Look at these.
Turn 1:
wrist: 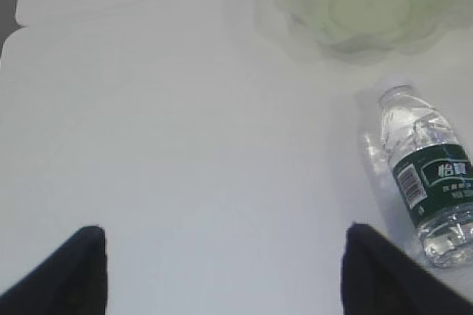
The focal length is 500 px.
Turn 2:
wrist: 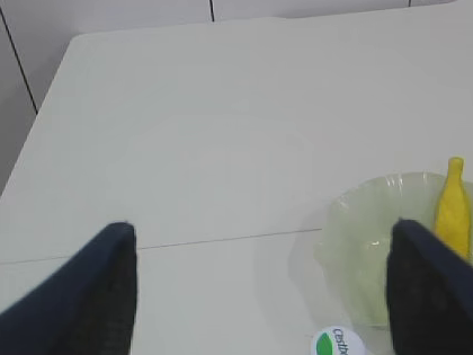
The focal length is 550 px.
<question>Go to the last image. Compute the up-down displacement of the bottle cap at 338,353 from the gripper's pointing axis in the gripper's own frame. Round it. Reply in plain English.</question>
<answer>Around 16 centimetres down, I think.</answer>
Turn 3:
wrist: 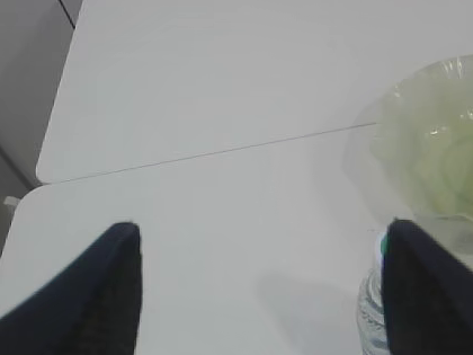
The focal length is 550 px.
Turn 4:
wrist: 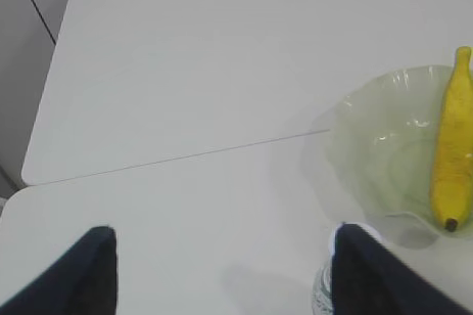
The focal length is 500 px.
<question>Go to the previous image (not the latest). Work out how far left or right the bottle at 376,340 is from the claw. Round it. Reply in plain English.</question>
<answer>Roughly 7 centimetres right for the bottle at 376,340.</answer>
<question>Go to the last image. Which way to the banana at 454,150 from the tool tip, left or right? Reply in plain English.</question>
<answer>I'd say right.</answer>
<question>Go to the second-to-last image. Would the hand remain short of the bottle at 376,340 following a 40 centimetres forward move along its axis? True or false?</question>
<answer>False.</answer>
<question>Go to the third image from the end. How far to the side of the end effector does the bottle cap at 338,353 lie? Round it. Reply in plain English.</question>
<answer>Around 4 centimetres right.</answer>
